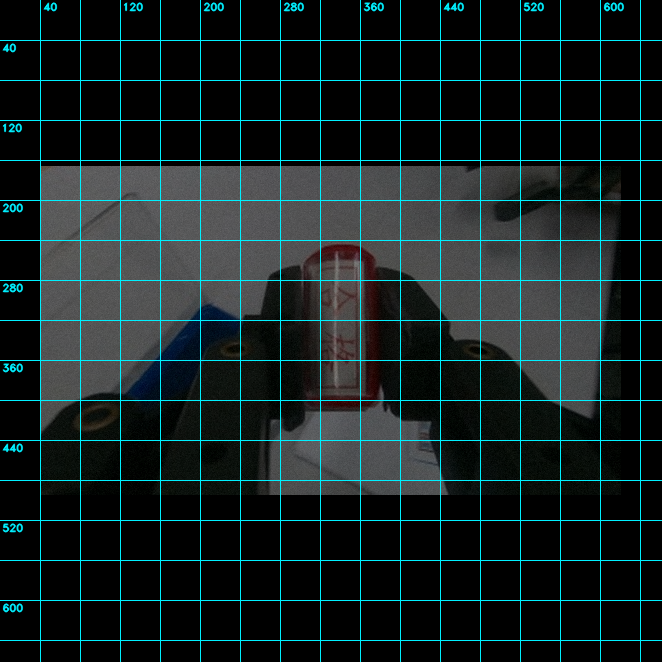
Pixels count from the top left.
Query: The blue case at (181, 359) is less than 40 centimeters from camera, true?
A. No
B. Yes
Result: B
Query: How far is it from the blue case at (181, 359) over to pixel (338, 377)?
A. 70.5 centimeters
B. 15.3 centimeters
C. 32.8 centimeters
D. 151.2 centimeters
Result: B
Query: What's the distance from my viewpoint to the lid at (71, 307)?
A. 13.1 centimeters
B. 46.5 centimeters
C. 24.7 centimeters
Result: C
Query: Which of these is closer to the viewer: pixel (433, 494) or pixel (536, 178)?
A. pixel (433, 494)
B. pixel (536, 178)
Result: A
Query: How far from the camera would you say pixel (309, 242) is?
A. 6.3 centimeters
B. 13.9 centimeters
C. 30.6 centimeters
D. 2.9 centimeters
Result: C
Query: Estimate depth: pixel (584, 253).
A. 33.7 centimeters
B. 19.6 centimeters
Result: A
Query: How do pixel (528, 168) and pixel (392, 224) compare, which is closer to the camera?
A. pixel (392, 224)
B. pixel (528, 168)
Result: A
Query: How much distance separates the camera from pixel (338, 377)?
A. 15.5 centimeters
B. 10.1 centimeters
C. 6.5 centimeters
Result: B
